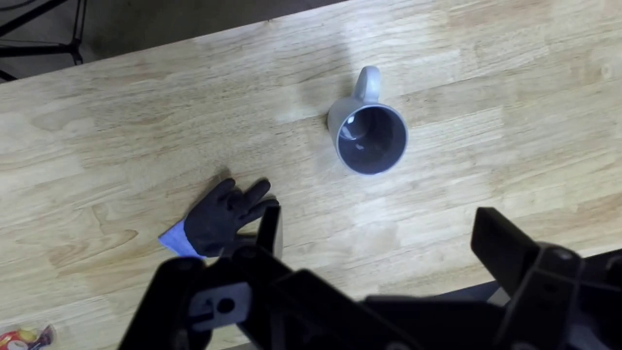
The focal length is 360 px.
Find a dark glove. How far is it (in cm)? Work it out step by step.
Position in the image: (230, 208)
Edges: (185, 234), (259, 201)
Apparent size = √((259 − 185)² + (234 − 201)²) = 81 px
Actual size ≈ 12.5 cm
Depth = focal length × actual size ÷ apparent size = 360 × 12.5 ÷ 81 = 55.6 cm
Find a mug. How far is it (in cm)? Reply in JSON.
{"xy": [368, 129], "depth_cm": 52.1}
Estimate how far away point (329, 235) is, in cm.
58.9
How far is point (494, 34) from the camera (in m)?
0.501
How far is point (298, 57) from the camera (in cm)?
48.7
